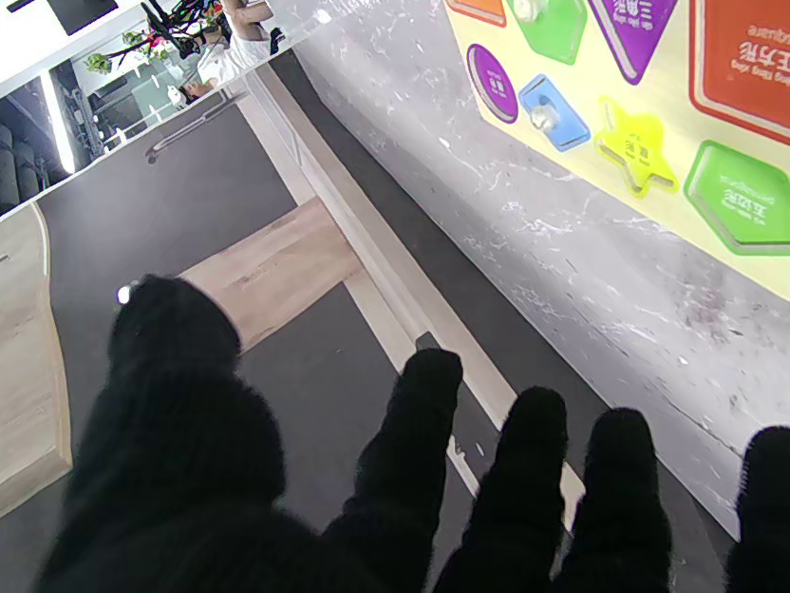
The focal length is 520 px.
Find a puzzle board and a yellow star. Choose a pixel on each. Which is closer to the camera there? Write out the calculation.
Puzzle board: pixel (682, 91), depth ≈ 18.1 cm
Yellow star: pixel (631, 139), depth ≈ 22.2 cm
Compare the depths: 18.1 < 22.2
Closer: puzzle board
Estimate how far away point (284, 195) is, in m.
0.85
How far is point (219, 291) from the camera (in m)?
0.77
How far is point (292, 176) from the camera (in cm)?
87.1
